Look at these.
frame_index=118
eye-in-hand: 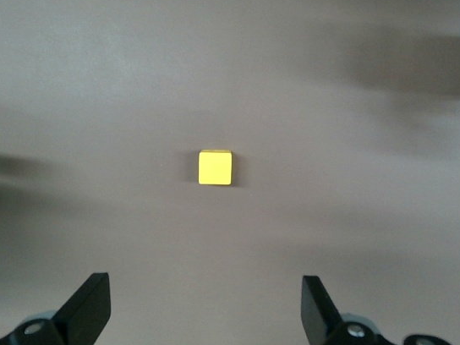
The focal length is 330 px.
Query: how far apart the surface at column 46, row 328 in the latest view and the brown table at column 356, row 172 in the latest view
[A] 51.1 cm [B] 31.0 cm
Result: A
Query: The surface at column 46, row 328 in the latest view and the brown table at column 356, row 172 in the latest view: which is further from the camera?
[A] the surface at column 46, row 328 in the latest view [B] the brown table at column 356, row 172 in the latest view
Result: B
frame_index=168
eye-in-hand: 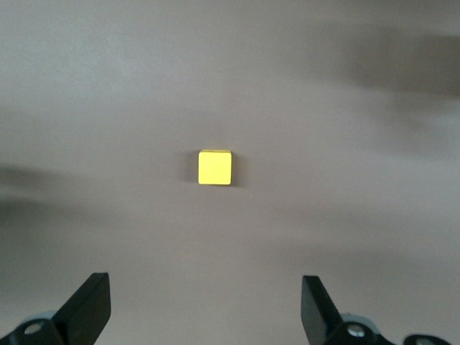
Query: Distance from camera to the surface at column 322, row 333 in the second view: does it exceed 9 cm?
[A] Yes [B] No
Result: A
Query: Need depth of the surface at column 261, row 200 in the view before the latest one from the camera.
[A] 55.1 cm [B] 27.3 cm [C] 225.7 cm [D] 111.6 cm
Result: A
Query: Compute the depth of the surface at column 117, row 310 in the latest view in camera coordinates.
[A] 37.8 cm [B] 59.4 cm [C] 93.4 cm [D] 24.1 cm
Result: B
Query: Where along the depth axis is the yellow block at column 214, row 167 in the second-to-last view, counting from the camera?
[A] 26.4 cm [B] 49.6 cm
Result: B
